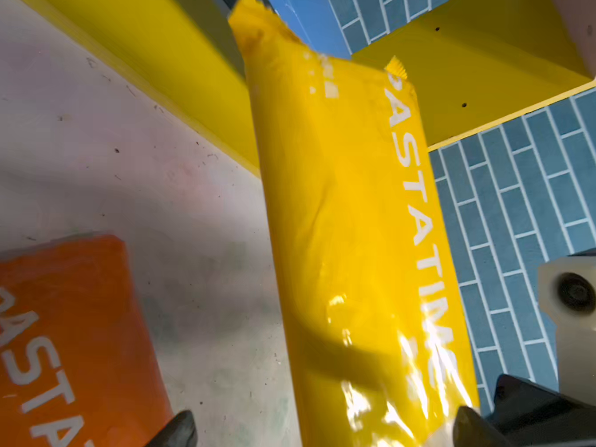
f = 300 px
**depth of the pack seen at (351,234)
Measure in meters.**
around 0.096 m

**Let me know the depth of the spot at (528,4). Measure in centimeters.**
around 38.4 cm

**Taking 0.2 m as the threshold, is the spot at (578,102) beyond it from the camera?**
yes

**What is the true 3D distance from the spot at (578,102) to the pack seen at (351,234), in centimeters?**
around 72.7 cm

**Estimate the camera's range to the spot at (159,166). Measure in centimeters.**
around 27.0 cm

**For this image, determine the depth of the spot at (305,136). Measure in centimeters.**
around 10.1 cm

